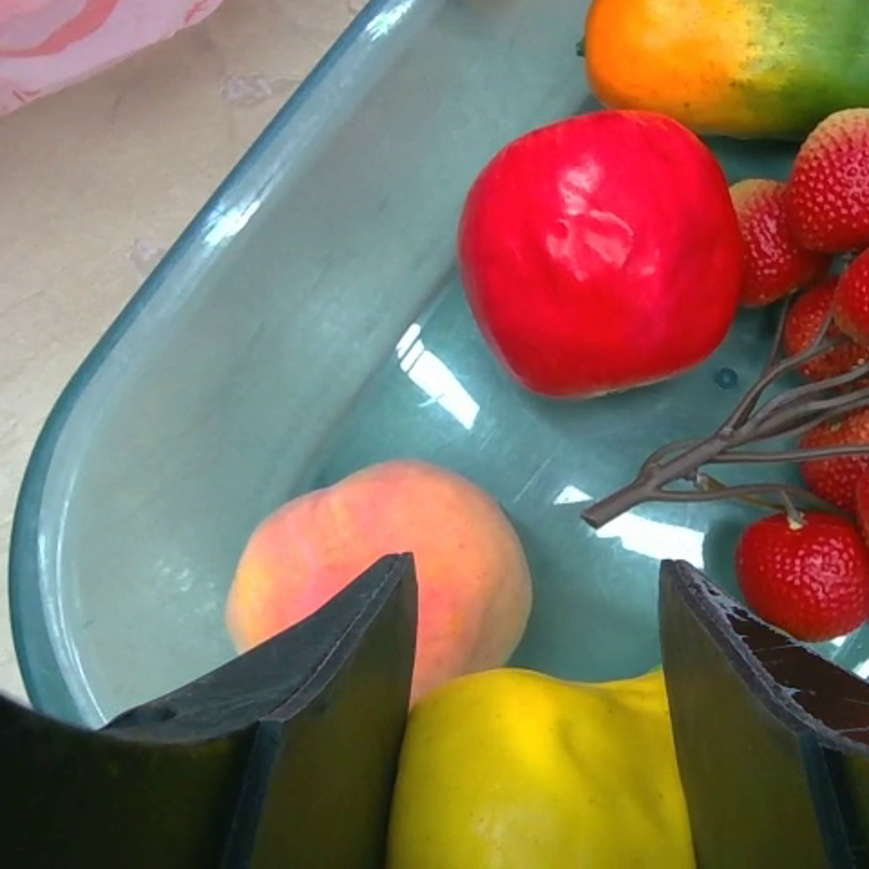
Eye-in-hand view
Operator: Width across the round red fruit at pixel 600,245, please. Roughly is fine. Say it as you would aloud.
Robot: Seven centimetres.
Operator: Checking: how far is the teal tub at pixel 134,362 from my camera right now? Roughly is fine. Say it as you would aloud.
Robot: Eighteen centimetres.
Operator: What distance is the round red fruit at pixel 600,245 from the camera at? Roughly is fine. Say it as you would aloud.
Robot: Nineteen centimetres.
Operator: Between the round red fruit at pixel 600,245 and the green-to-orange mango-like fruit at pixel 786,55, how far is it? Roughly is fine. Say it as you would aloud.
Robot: Nine centimetres.
